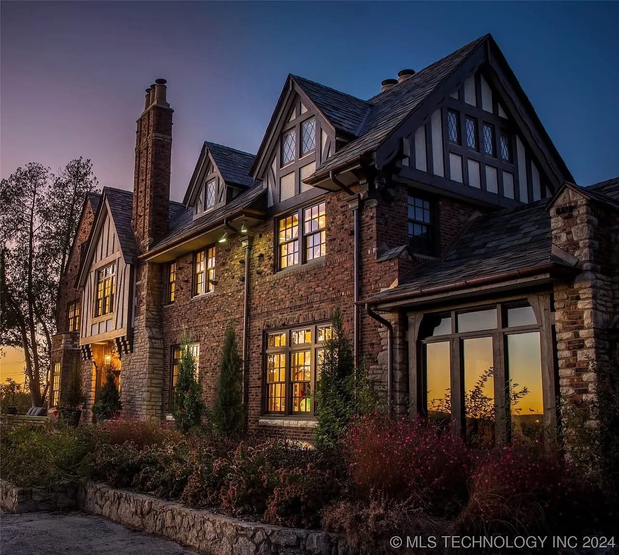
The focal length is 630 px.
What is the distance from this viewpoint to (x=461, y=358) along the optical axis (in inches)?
448

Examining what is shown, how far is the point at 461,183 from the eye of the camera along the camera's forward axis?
1467 centimetres

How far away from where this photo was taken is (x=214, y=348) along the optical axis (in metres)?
18.0

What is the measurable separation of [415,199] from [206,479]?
767 centimetres

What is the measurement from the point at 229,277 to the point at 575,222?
10.3 m

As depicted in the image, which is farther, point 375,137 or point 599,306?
point 375,137

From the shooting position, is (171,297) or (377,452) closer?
(377,452)

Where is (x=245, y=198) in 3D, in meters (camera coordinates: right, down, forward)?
(-1.81, -2.23, 17.83)

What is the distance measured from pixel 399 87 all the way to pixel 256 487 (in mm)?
12042

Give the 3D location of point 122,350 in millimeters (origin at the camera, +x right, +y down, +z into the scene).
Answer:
(-6664, 2592, 22531)

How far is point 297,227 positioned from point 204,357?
5.32 m

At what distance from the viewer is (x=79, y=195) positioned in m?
32.7

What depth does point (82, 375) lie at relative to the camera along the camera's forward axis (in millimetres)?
25625

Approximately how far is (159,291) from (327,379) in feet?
35.1

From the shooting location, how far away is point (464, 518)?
22.0ft

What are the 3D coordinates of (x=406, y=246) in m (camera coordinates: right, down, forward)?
(1.98, -0.63, 12.90)

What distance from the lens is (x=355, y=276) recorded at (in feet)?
43.9

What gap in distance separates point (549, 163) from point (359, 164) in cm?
644

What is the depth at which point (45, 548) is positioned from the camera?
8875mm

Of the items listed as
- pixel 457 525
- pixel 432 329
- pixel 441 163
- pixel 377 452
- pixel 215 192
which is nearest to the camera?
pixel 457 525

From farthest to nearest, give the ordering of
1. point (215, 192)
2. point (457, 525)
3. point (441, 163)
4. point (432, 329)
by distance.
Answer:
1. point (215, 192)
2. point (441, 163)
3. point (432, 329)
4. point (457, 525)

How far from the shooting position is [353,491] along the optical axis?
26.9 ft

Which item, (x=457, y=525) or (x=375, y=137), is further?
(x=375, y=137)
